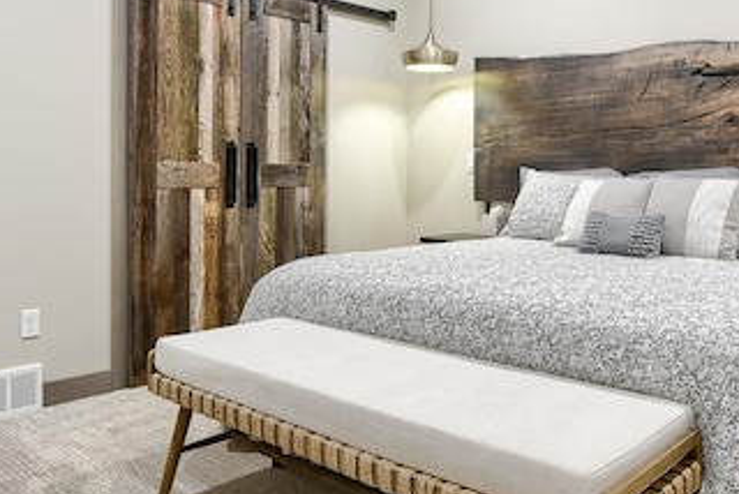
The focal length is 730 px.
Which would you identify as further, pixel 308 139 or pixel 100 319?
pixel 308 139

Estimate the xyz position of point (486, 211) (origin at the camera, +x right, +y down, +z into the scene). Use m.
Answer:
(0.75, -0.23, 4.61)

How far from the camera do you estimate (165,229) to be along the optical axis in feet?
12.3

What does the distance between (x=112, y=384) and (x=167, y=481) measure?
4.73 feet

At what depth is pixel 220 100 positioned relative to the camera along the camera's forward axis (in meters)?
3.94

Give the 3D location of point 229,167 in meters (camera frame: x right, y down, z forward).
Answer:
(-0.76, -0.44, 4.02)

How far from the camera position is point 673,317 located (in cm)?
181

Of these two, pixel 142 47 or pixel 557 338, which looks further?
pixel 142 47

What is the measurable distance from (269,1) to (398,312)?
2511mm

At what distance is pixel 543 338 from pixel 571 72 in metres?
2.53

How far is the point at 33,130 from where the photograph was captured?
3317 mm

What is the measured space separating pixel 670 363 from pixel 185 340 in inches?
57.5

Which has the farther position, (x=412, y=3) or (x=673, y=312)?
(x=412, y=3)

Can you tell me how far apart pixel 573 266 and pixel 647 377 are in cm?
95

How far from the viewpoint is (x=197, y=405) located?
221cm

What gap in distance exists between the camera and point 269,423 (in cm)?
198

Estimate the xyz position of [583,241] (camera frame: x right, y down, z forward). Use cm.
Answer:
(93, -3, 312)

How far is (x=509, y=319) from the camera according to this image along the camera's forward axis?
80.5 inches

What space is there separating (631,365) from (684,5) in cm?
261

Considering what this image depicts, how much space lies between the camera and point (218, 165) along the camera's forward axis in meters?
3.96

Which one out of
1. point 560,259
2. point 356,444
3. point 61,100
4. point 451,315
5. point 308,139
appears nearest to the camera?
point 356,444

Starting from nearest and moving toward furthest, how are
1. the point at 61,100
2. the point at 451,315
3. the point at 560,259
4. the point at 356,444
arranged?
the point at 356,444 → the point at 451,315 → the point at 560,259 → the point at 61,100

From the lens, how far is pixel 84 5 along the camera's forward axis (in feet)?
11.3
